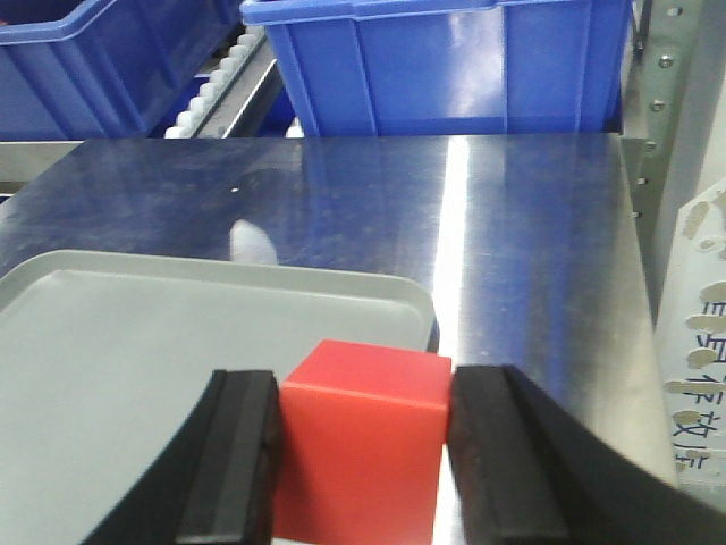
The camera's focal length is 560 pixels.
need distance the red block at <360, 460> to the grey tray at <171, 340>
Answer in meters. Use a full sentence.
Measured in 3D, the distance from the red block at <360, 460> to the grey tray at <171, 340> is 0.320 m.
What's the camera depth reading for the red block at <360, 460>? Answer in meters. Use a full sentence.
From where the picture was taken, the red block at <360, 460> is about 0.106 m away.
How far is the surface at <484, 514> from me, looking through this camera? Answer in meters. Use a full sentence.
The range from the camera to the surface at <484, 514> is 0.085 m.
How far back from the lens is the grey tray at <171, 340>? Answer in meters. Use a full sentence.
In camera coordinates, the grey tray at <171, 340> has a depth of 0.395 m.
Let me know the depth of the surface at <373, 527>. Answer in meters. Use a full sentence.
The camera's distance to the surface at <373, 527> comes out to 0.109 m.
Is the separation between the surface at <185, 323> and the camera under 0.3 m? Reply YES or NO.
NO
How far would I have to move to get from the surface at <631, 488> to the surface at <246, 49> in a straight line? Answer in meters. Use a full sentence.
The surface at <246, 49> lies at a distance from the surface at <631, 488> of about 0.903 m.
